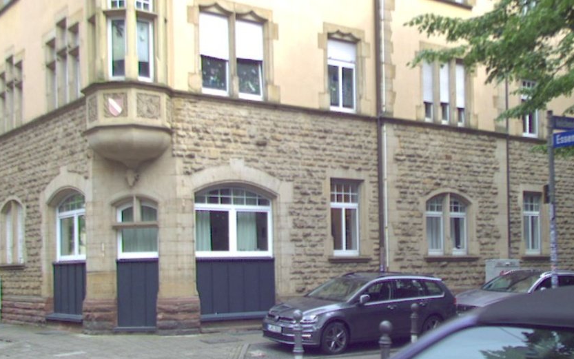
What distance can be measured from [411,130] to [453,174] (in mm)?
1915

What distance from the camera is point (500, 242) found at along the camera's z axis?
2082 centimetres

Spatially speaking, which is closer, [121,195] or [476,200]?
[121,195]

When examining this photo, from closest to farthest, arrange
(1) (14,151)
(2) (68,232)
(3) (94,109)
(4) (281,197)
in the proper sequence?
1. (3) (94,109)
2. (4) (281,197)
3. (2) (68,232)
4. (1) (14,151)

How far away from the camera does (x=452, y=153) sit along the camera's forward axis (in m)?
20.2

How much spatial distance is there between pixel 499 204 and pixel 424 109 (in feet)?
12.7

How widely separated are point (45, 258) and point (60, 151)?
2763 mm

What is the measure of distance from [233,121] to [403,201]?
5.37 metres

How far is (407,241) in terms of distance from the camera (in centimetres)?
1883

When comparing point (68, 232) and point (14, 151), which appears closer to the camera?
point (68, 232)

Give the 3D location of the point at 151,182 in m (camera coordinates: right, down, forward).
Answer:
(-3.04, 0.08, 15.66)

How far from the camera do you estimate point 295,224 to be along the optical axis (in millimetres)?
17092

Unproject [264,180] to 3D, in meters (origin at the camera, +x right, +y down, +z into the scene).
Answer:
(-0.53, 0.05, 16.82)

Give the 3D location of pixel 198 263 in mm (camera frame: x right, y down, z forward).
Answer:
(-2039, 1889, 15813)

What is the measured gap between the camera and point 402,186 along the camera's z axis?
62.2 ft

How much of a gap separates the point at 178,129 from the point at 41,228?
202 inches

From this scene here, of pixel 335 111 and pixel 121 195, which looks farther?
pixel 335 111

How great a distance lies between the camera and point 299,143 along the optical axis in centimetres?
1748

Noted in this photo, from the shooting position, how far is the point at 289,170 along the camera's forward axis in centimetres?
1721

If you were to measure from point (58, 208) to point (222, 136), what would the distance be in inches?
200

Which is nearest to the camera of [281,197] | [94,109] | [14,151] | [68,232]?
[94,109]

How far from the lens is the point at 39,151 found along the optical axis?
1829 centimetres

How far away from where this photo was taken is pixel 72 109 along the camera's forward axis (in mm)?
16861
